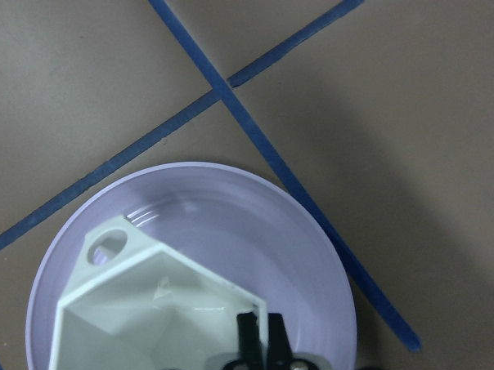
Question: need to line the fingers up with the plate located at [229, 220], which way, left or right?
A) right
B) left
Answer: B)

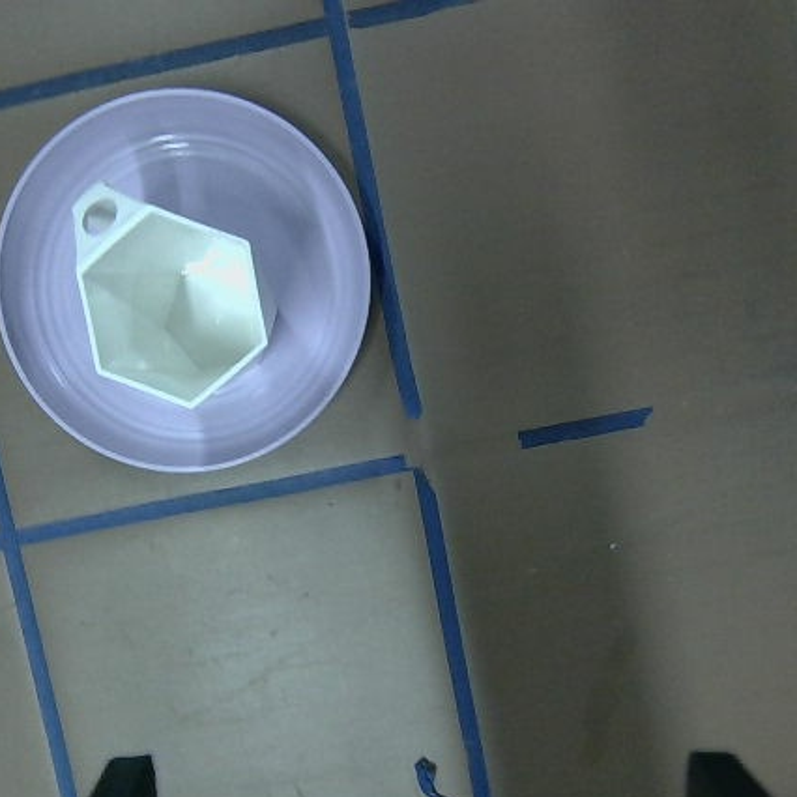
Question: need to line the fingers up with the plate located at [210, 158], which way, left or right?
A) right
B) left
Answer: B)

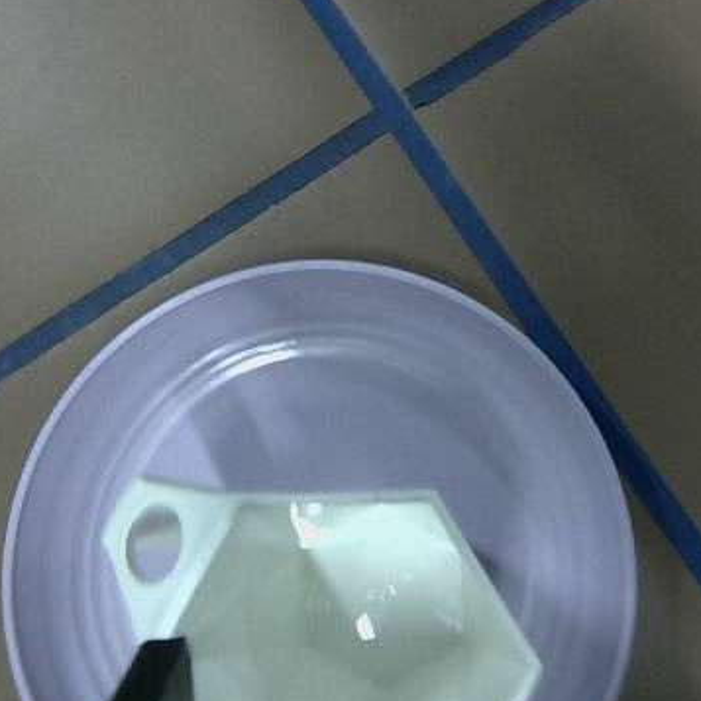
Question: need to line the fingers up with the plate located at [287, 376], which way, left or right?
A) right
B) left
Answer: B)

